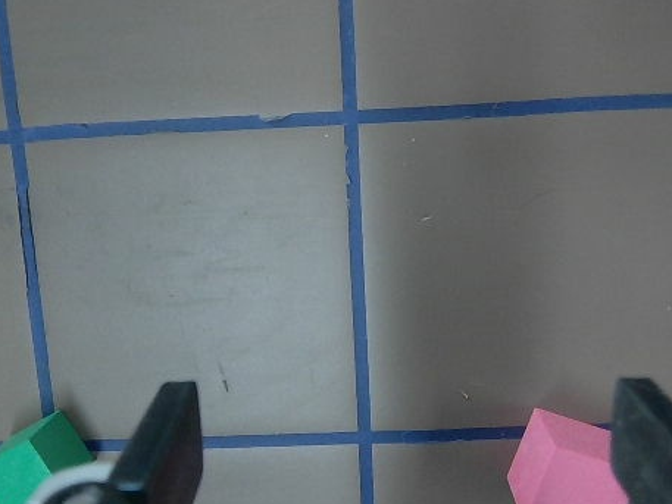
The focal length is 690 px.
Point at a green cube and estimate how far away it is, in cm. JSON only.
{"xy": [44, 448], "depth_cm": 48.8}
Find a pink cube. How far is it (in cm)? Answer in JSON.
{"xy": [568, 492], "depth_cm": 45.0}
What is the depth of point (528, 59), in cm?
46.5
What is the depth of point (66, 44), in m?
0.476
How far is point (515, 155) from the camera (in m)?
0.476
